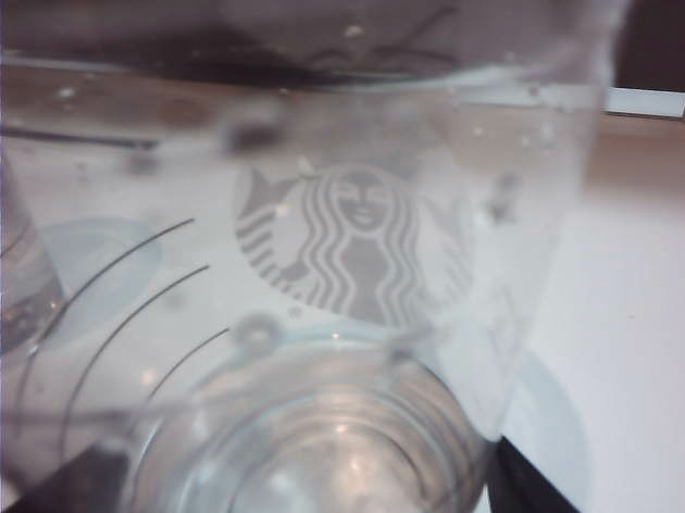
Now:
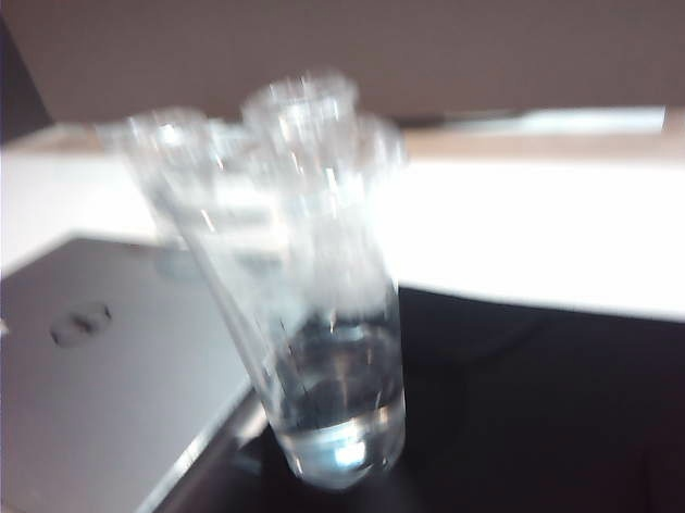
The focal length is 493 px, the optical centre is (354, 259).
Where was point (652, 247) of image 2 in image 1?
out of view
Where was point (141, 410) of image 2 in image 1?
out of view
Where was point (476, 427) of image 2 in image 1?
out of view
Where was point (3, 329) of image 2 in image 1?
out of view
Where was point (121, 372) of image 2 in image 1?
out of view
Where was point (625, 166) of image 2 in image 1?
[621, 198]
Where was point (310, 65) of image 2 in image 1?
out of view
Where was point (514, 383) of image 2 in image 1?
out of view
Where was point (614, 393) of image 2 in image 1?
out of view
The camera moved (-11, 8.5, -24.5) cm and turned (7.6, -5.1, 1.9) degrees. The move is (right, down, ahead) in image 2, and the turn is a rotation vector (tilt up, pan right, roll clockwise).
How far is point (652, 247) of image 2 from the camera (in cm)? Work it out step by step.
Match in image 1: out of view, so can't triangulate
Depth by eye: about 35.6 cm
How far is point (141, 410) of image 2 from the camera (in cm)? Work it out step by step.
Match in image 1: out of view, so can't triangulate
Depth by eye: about 27.3 cm
